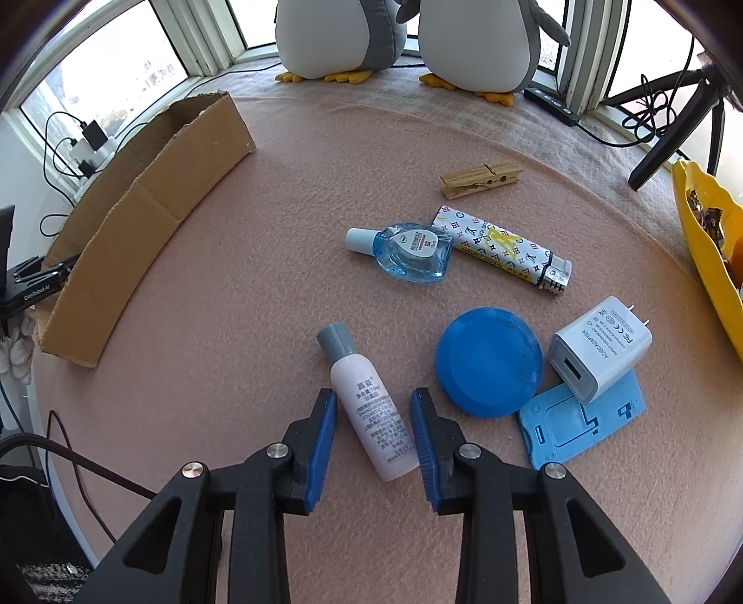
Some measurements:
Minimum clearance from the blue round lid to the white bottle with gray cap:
0.022 m
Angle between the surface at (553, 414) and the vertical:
87°
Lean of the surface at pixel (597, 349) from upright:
65°
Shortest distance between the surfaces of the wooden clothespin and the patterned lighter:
0.017 m
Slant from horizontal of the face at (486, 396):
2°
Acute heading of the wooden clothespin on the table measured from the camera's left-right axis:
20°
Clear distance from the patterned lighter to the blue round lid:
0.025 m
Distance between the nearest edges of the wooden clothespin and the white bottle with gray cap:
0.103 m
